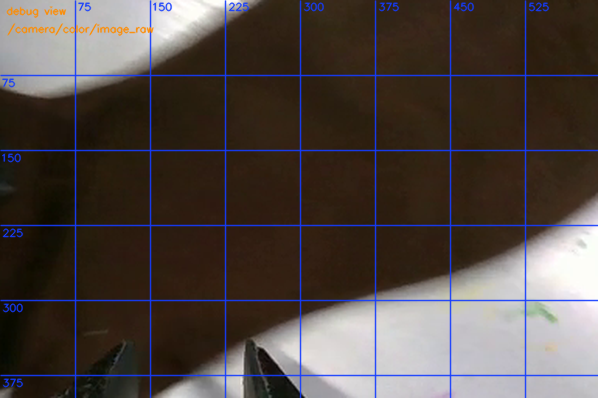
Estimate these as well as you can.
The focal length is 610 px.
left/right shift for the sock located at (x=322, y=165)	33 millimeters to the right.
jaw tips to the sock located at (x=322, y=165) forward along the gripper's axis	39 millimeters.
